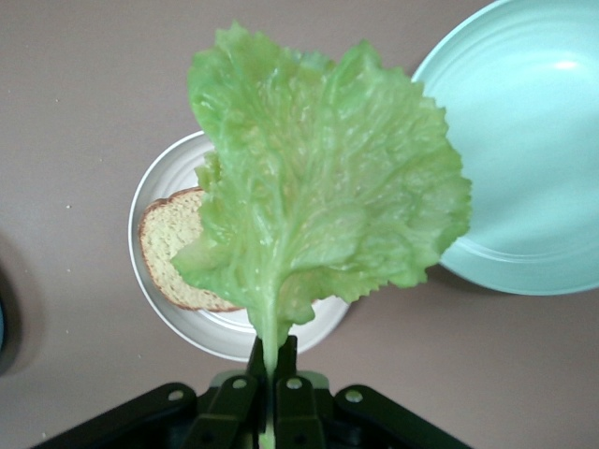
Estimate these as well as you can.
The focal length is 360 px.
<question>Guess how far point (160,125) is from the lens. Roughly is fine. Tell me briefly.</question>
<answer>Maybe 31 cm.</answer>
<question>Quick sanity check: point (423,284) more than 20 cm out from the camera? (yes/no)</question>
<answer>yes</answer>
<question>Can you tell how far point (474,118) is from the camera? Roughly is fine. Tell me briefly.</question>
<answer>Close to 26 cm.</answer>
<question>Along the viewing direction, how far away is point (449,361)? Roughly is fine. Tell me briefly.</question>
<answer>About 30 cm.</answer>
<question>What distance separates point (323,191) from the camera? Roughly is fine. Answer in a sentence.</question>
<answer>It's about 12 cm away.</answer>
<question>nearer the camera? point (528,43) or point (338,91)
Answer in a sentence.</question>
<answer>The closer one is point (338,91).</answer>
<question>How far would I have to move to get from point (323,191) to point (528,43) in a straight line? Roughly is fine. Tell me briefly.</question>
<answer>Somewhere around 22 cm.</answer>
